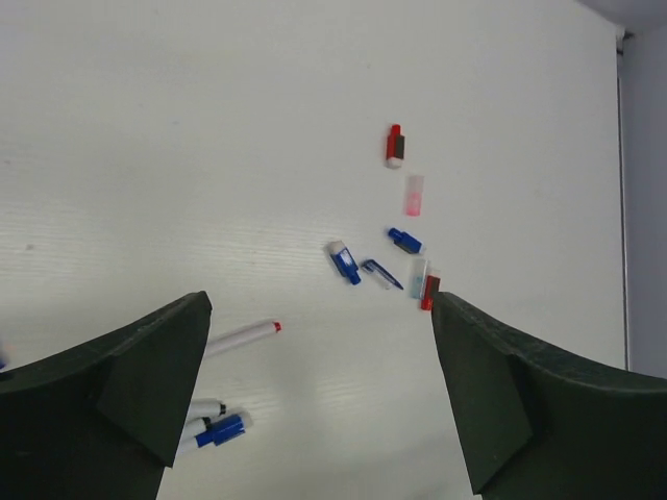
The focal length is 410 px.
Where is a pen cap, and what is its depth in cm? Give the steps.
Pixel: (404, 241)
Edge pixels: (388, 230), (422, 252)
Apparent size = √((422 − 388)² + (252 − 230)²) = 40 px
True size ≈ 4.0 cm
Depth = focal length × true size / apparent size = 410 × 4.0 / 40 = 41.0 cm
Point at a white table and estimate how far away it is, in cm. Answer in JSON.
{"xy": [156, 125], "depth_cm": 28.5}
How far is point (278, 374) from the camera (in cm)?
32.1
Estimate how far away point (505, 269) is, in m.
0.463
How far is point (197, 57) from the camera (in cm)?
30.2
